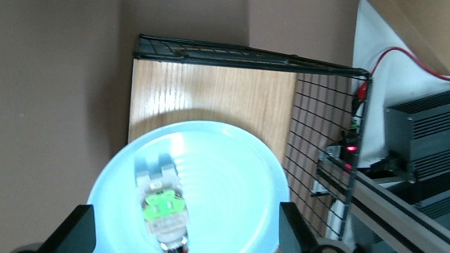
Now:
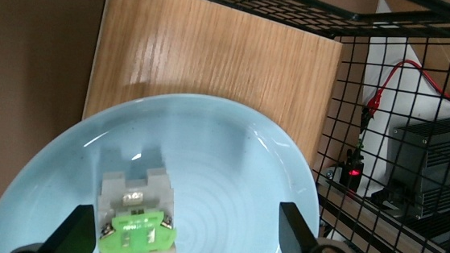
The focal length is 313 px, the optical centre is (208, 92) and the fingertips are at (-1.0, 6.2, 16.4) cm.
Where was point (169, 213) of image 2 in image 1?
[179, 190]
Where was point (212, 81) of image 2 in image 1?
[206, 107]
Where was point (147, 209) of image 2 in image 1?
[165, 190]
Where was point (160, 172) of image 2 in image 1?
[169, 168]
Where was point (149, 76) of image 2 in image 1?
[164, 110]
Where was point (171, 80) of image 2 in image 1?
[179, 109]
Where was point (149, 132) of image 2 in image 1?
[161, 147]
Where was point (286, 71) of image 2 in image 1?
[256, 93]
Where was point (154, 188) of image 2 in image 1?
[167, 177]
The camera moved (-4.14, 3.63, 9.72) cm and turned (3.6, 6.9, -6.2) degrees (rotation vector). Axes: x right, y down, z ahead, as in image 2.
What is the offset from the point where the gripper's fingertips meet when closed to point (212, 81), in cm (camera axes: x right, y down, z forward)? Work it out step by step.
In image 1: (206, 107)
Lens distortion: small
Without the rotation = (206, 107) rotated by (-3.6, -6.9, 6.2) degrees = (165, 125)
Shift in x = 165 - 212 = -47 px
Pixels from centre = 165 - 208 = -43 px
Depth = (focal length × move right - pixels from centre × move ahead) / shift = (313 × (-4.14) - (-43) × 9.72) / (-47) = (-1295.82 - (-417.96)) / (-47) = -877.86 / (-47) = 18.7 cm
Right of the camera = (x - centre x) × depth / focal length = (212 - 208) × 18.7 / 313 = 0.2 cm
Down from the camera = (y - centre y) × depth / focal length = (81 - 92) × 18.7 / 313 = -0.7 cm
Offset = (right, down, depth) - fingertips = (0.2, -0.7, 18.7) - (-1.0, 6.2, 16.4) = (1.2, -6.9, 2.3) cm
Between the fingers? no
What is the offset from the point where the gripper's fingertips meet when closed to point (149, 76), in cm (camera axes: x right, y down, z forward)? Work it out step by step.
In image 1: (164, 110)
Lens distortion: small
Without the rotation = (164, 110) rotated by (-3.6, -6.9, 6.2) degrees = (122, 123)
Shift in y = 123 - 76 = 47 px
Pixels from centre = 123 - 92 = 31 px
Depth = (focal length × move down - pixels from centre × move ahead) / shift = (313 × 3.63 - 31 × 9.72) / 47 = (1136.19 - 301.32) / 47 = 834.87 / 47 = 17.8 cm
Right of the camera = (x - centre x) × depth / focal length = (149 - 208) × 17.8 / 313 = -3.4 cm
Down from the camera = (y - centre y) × depth / focal length = (76 - 92) × 17.8 / 313 = -0.9 cm
Offset = (right, down, depth) - fingertips = (-3.4, -0.9, 17.8) - (-1.0, 6.2, 16.4) = (-2.4, -7.1, 1.4) cm
Between the fingers? no
